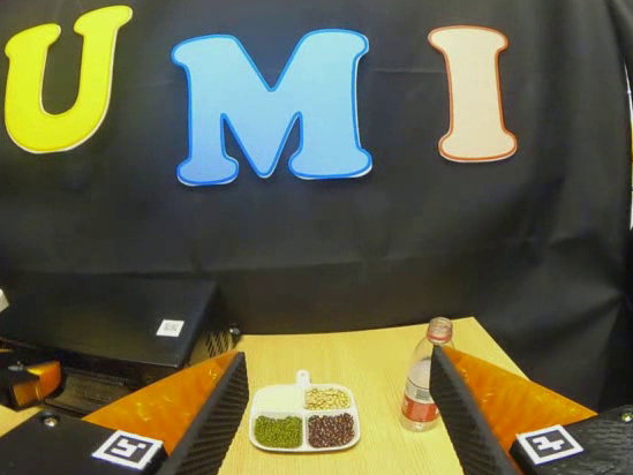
Work out how far pixel column 316, row 333 is from the camera's viewpoint.
a: 38.7 centimeters b: 71.7 centimeters
=> b
Give me the range from the camera to pixel column 475, row 189.
a: 62.9 centimeters b: 89.0 centimeters
=> a
Pixel column 72, row 292 — depth?
a: 11.0 centimeters b: 30.3 centimeters c: 18.2 centimeters d: 50.2 centimeters
=> d
Depth estimate for pixel column 573, row 362, please.
a: 115.7 centimeters b: 42.1 centimeters c: 69.8 centimeters
=> c
What is the Euclidean distance between pixel column 573, row 362 and pixel column 430, row 42?
a: 33.9 centimeters b: 54.9 centimeters c: 88.9 centimeters
=> c
Pixel column 581, row 296 or pixel column 73, row 308: which one is nearer the camera?
a: pixel column 581, row 296 b: pixel column 73, row 308
=> b
In this picture, how far from the camera is pixel column 430, row 42?
a: 54.5 centimeters b: 36.4 centimeters c: 24.3 centimeters
=> a
